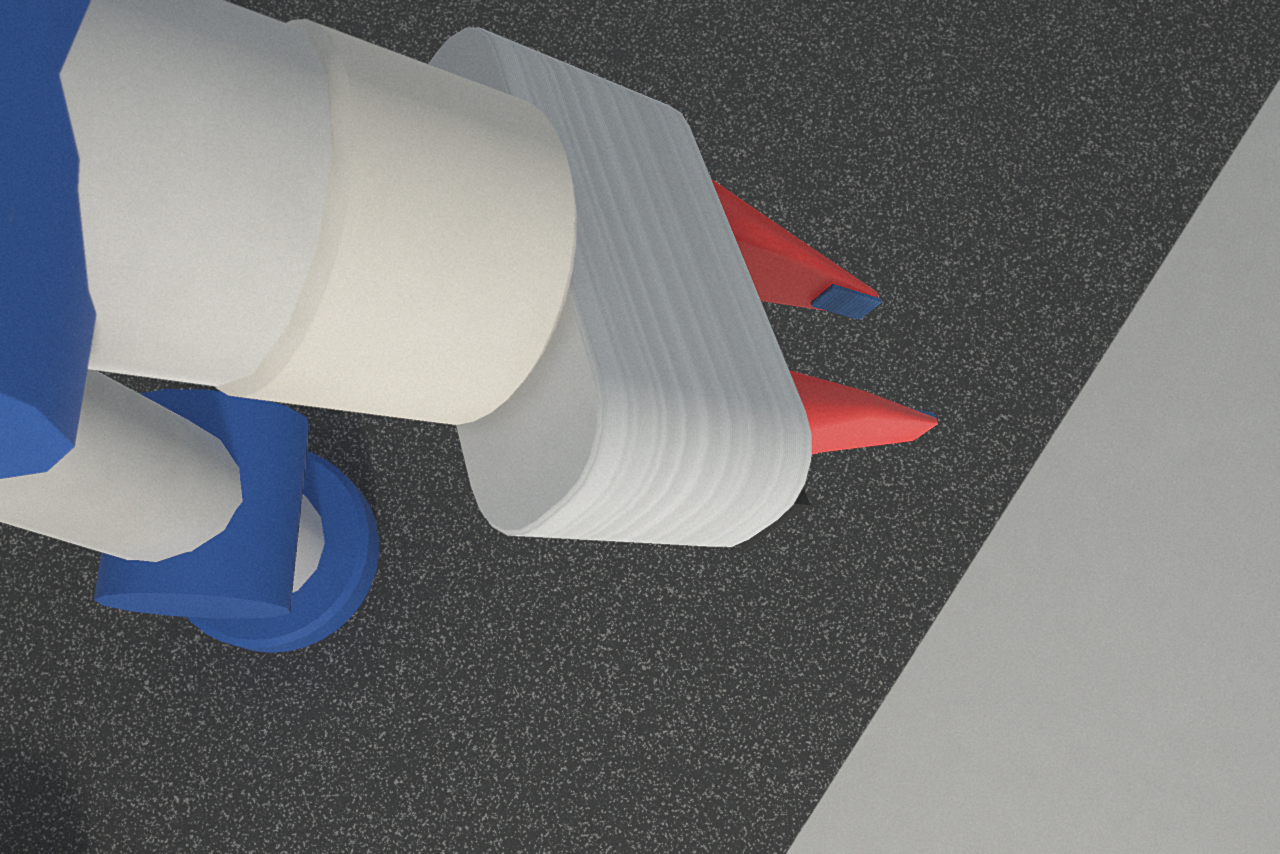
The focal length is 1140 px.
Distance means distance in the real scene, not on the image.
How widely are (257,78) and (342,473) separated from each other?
19.97 inches

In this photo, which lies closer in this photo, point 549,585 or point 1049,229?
point 549,585

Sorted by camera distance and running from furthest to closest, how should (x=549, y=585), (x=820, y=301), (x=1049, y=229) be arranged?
(x=1049, y=229) > (x=549, y=585) > (x=820, y=301)

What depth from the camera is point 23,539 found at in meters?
0.69

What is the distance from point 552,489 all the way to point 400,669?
48.0 cm

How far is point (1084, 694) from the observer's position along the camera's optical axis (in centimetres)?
153.6

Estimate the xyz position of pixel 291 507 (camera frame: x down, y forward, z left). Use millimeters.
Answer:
(40, 568, 174)

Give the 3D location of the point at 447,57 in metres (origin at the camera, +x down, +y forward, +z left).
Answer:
(-0.089, 0.274, 0.046)

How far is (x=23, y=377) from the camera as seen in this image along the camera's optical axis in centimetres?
15.3

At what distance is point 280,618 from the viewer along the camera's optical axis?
64.5 centimetres

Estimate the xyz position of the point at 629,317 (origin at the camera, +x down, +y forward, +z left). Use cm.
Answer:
(-2.3, 23.6, 0.2)

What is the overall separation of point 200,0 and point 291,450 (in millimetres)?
402

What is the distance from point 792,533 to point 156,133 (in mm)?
556

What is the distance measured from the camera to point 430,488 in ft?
2.30

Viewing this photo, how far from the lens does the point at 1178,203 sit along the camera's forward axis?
75.3cm

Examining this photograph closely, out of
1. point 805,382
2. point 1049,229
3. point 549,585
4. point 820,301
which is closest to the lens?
point 805,382

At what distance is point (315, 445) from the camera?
71.1 centimetres

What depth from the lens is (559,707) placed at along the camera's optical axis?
0.66 m

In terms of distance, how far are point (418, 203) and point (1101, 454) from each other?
1.60m

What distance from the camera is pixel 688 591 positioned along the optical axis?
0.68 m

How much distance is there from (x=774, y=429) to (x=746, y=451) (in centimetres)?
1.1

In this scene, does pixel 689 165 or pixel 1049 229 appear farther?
pixel 1049 229
